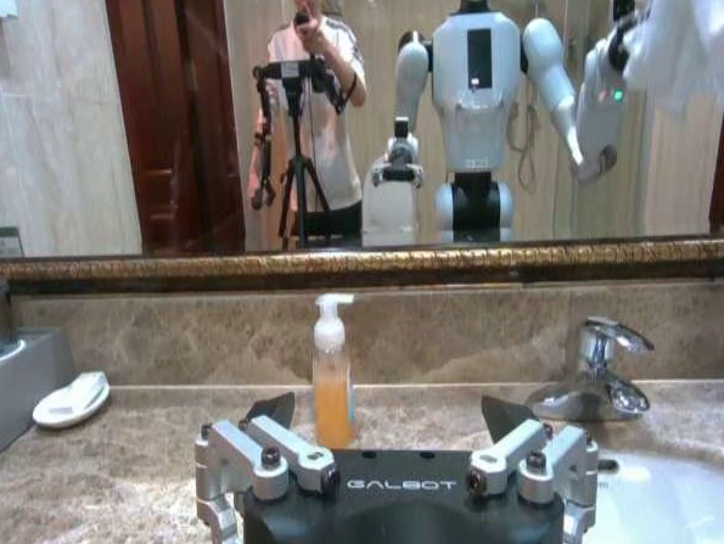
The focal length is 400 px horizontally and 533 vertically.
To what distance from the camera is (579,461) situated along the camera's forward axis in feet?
0.481

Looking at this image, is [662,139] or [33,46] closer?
[33,46]

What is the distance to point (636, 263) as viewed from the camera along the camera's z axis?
473mm

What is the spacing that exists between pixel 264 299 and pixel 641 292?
0.493 metres

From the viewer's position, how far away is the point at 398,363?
550 millimetres

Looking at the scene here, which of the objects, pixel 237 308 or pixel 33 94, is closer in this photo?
pixel 237 308

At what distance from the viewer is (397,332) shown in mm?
540

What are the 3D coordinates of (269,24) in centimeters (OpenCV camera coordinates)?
(-43.0, -86.1, 184.9)

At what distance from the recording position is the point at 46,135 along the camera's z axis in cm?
92.0

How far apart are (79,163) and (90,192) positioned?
61mm

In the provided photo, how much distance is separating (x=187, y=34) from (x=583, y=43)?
2039 mm

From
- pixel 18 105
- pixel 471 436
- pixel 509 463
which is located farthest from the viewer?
pixel 18 105

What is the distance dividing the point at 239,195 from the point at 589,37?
6.439ft

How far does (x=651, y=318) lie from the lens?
0.496 metres

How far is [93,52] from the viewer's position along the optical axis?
1.069 metres

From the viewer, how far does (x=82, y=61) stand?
1.030 m

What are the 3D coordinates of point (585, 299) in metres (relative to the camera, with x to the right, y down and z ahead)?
(0.284, 0.027, 0.496)

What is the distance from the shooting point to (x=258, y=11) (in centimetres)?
184.8

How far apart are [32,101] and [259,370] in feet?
2.496

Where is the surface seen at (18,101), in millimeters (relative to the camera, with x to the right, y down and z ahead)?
(-732, -273, 858)

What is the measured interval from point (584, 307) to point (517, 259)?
0.345ft

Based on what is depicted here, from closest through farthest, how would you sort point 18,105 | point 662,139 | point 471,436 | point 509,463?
point 509,463 < point 471,436 < point 18,105 < point 662,139

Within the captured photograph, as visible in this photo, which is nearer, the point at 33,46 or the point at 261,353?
the point at 261,353
